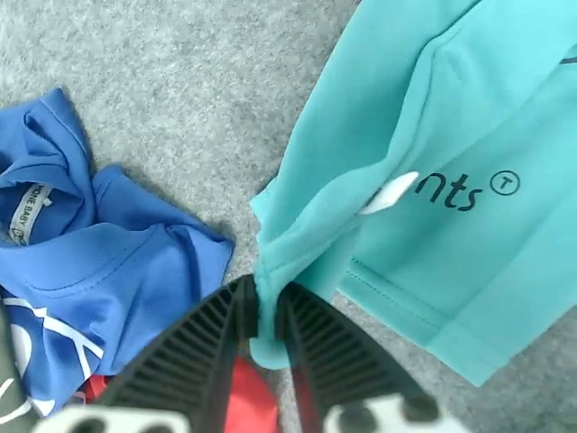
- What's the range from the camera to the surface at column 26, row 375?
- 190 millimeters.
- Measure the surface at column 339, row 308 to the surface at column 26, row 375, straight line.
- 152 millimeters.
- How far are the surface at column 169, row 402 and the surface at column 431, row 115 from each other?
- 137 millimeters.
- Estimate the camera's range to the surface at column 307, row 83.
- 209 millimeters.
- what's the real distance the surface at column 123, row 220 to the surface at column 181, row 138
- 55 millimeters.
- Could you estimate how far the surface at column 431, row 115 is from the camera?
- 161 millimeters.
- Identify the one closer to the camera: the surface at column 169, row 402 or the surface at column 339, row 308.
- The surface at column 169, row 402.
